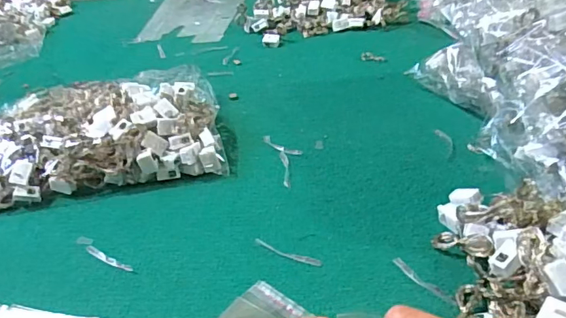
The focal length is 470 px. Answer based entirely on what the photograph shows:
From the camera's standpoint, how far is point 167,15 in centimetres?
97.2

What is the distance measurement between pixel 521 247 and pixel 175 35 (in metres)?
0.713

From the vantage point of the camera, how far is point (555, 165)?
440 millimetres

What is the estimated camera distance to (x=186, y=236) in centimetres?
46.5

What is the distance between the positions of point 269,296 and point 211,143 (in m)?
0.207

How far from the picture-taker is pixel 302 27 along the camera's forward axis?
851mm

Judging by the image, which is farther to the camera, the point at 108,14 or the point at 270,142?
the point at 108,14

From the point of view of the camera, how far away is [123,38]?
35.07 inches

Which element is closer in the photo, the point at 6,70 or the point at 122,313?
the point at 122,313

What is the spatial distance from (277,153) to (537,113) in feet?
0.878

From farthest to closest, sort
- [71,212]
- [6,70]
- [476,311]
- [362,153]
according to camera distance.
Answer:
[6,70], [362,153], [71,212], [476,311]

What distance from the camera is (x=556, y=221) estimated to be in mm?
391

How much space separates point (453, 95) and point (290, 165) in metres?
0.236

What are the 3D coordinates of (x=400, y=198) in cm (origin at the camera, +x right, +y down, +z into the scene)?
(12.0, 4.1, 49.4)

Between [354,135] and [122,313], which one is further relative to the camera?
[354,135]

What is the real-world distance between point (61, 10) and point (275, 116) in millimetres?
670

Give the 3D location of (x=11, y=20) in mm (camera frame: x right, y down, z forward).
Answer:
(-552, -282, 932)

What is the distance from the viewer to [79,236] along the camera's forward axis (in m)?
0.474

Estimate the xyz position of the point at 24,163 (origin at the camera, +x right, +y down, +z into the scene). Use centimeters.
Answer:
(-28.7, 0.5, 50.7)

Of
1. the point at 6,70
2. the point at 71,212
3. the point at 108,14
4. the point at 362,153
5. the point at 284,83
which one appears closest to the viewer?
the point at 71,212

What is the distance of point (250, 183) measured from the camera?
20.62 inches

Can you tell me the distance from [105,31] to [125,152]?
50.4 cm

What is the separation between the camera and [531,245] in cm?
37.1
